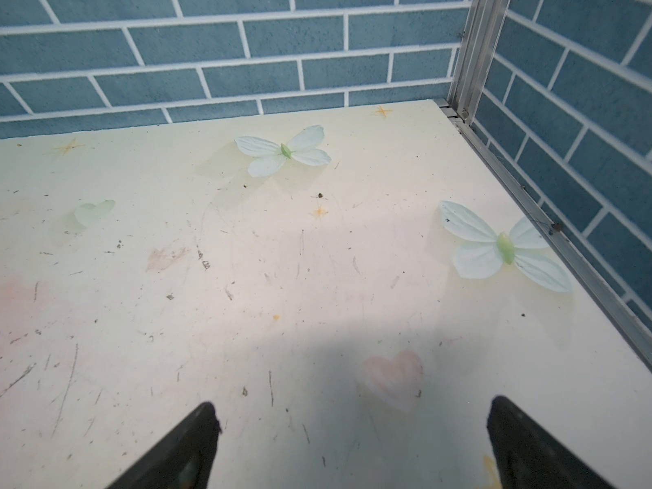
| pixel x=415, y=27 range from camera | 36.1 cm |
| pixel x=305, y=263 distance from lens | 22.1 cm |
| distant one of pixel x=560, y=455, pixel x=502, y=123 | Pixel x=502, y=123 |
| depth difference (pixel x=474, y=99 farther than pixel x=147, y=242) | 15.4 cm |
| pixel x=50, y=309 z-depth | 21.1 cm |
